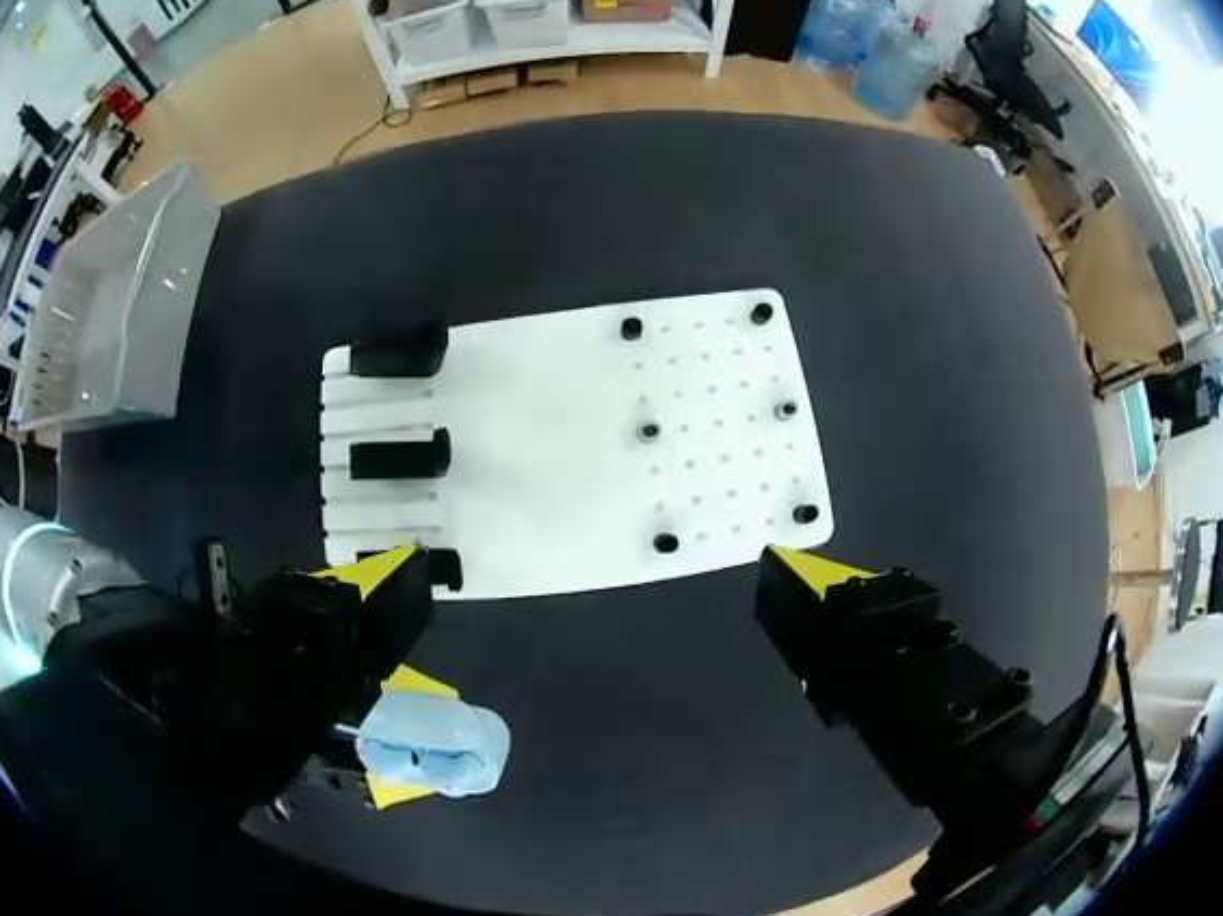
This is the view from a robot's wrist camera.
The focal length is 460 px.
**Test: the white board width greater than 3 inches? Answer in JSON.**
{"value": true}

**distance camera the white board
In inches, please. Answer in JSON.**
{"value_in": 9.3}

